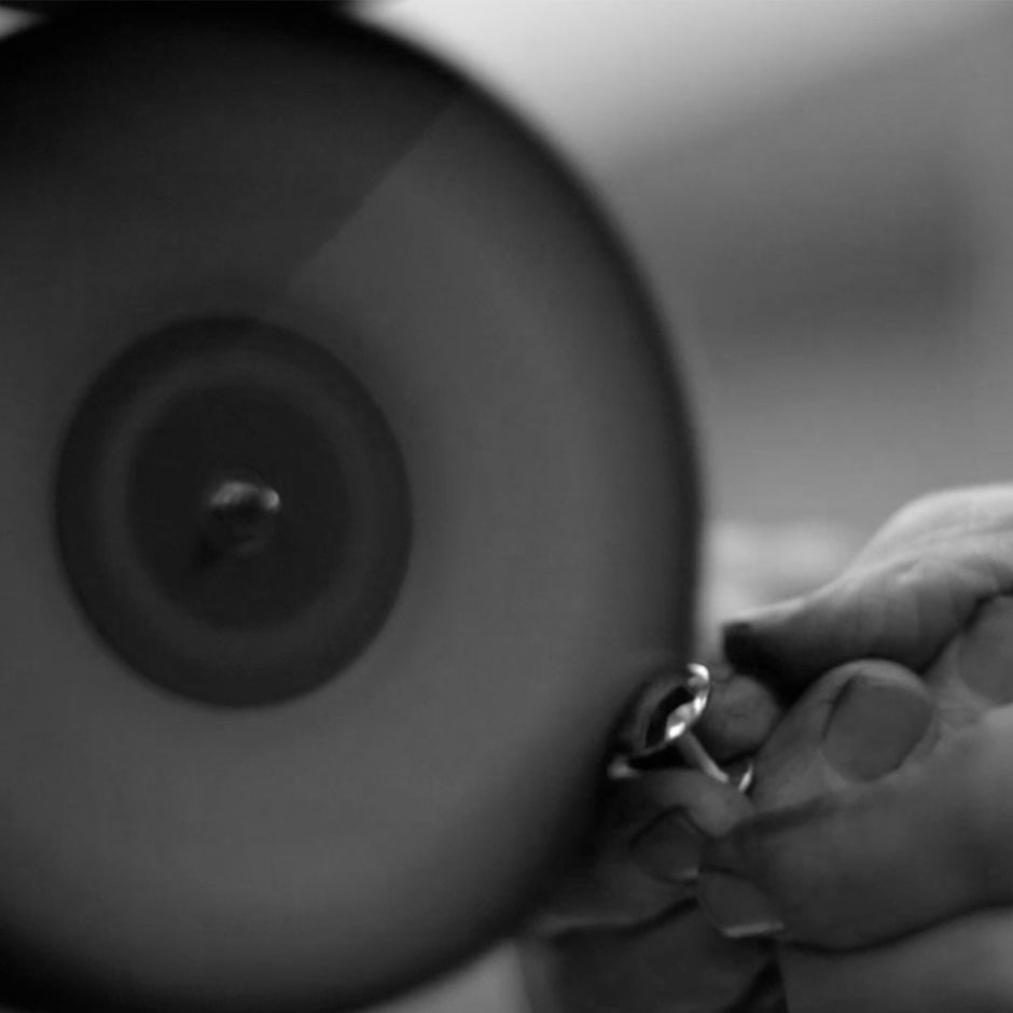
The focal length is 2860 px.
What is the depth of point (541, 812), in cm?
36.5
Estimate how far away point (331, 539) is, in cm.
37.1
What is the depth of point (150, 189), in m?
0.363
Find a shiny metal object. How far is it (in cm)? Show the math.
Position in the image: (672, 730)
Edge pixels: (641, 695), (741, 791)
Span in the image = sqrt((741 - 641)^2 + (791 - 695)^2) = 139 px
Actual span ≈ 1.8 cm
Depth = focal length * actual span / span in the image = 2860 * 1.8 / 139 = 37.0 cm
